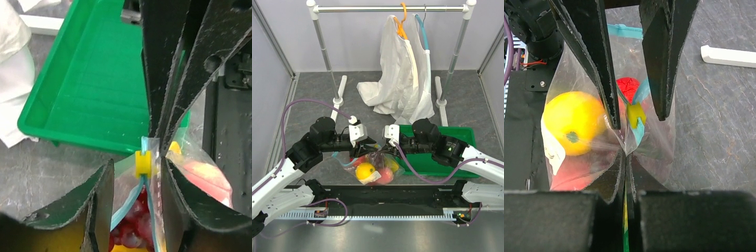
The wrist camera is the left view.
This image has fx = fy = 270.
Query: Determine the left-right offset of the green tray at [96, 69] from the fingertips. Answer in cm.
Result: 7.8 cm to the left.
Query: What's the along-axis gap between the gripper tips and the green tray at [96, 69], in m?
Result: Roughly 0.328 m.
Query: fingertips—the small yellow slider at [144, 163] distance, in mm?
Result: Roughly 12 mm.
